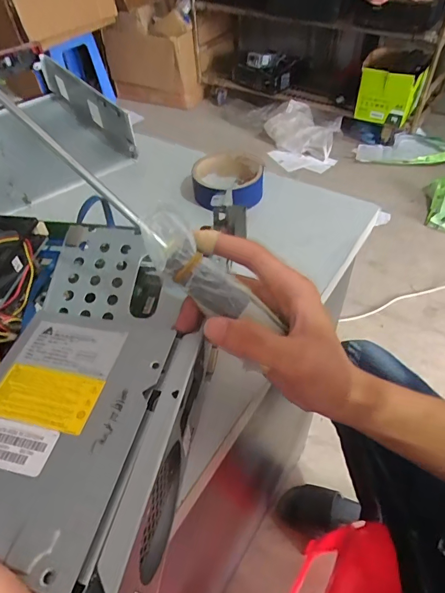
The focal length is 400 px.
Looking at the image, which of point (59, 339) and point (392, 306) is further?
point (392, 306)

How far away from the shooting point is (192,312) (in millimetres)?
266

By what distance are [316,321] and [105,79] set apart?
8.714 feet

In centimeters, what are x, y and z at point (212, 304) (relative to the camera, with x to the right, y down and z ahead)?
(-0.7, 0.5, 25.4)

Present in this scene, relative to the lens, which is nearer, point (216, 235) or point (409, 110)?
point (216, 235)

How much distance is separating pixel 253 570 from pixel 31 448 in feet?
2.787

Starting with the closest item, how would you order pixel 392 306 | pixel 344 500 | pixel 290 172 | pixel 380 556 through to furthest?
pixel 380 556, pixel 344 500, pixel 392 306, pixel 290 172

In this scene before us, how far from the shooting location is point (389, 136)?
7.009 ft

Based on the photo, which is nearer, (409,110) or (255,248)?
(255,248)

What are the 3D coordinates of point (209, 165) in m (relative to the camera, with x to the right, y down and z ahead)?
(-0.018, -0.174, 0.528)

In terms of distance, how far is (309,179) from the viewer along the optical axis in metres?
2.161

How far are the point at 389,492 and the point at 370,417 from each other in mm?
301

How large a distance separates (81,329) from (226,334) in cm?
10.3

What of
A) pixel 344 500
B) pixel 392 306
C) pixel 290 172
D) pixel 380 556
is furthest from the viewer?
pixel 290 172

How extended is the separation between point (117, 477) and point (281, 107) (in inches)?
96.94

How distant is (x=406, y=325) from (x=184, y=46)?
1850mm

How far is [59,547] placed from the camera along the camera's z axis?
184 millimetres

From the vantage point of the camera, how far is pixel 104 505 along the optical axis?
0.199 meters

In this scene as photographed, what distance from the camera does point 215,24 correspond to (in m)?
2.432

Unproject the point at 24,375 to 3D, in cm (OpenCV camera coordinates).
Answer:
(-12.5, 5.0, 25.1)

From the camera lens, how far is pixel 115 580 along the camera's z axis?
0.177m

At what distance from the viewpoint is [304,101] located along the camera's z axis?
7.188 ft

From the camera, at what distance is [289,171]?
2075 mm
